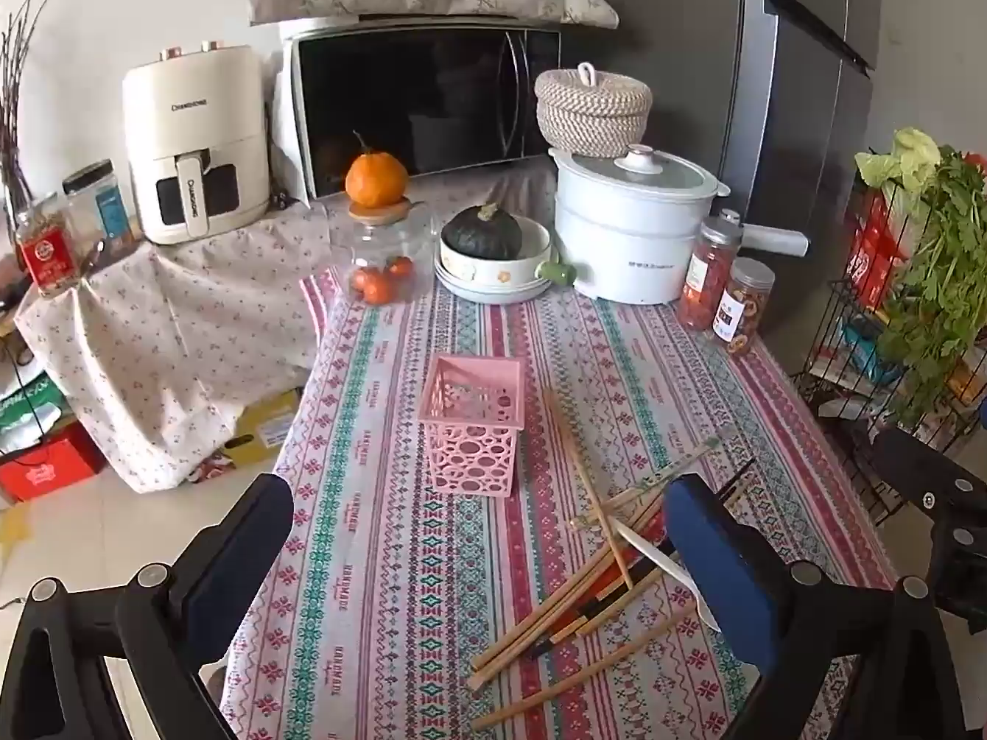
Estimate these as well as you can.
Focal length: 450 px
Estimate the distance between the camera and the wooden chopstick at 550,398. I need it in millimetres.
484
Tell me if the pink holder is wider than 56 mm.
yes
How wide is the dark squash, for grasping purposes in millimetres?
107
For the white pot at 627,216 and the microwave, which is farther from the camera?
microwave
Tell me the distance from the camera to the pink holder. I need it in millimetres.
405
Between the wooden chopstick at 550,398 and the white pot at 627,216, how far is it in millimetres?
247
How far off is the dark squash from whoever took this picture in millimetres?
578
